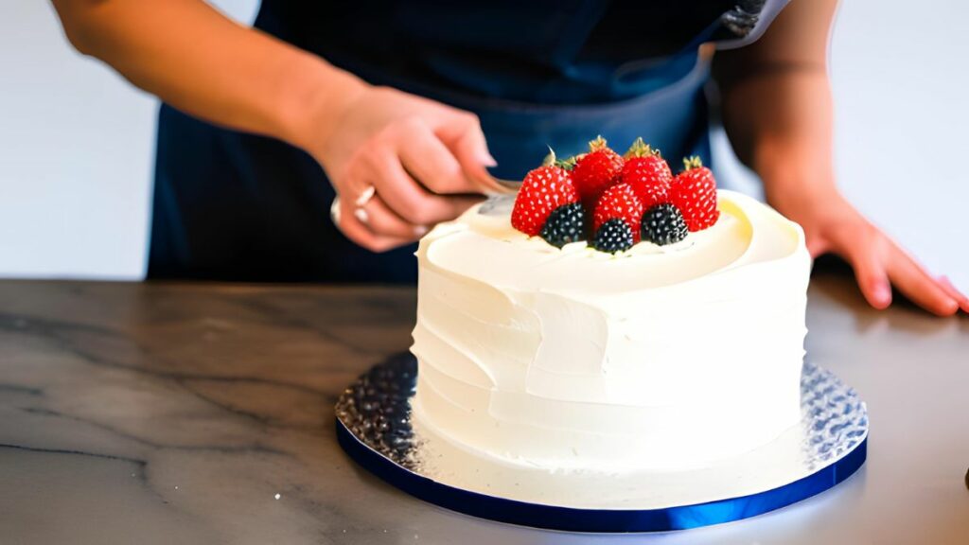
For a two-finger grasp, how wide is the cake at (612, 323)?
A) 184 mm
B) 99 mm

A

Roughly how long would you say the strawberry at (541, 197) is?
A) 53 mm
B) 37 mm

B

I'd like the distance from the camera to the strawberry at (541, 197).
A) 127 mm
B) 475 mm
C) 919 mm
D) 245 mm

C

